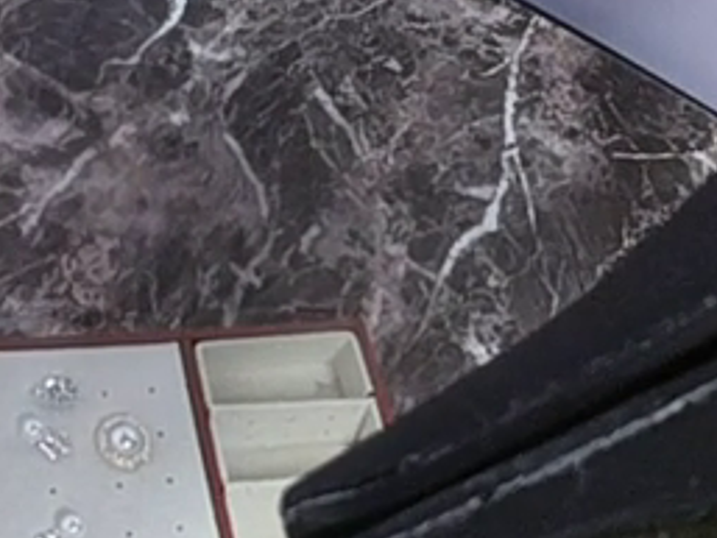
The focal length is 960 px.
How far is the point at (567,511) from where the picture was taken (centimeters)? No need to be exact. It's about 7 cm away.
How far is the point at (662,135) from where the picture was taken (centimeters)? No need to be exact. It's about 47 cm away.
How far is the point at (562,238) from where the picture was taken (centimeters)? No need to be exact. It's about 40 cm away.
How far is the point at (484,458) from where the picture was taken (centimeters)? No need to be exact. It's about 8 cm away.
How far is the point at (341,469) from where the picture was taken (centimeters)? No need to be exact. It's about 9 cm away.
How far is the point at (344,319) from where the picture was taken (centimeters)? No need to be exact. It's about 34 cm away.
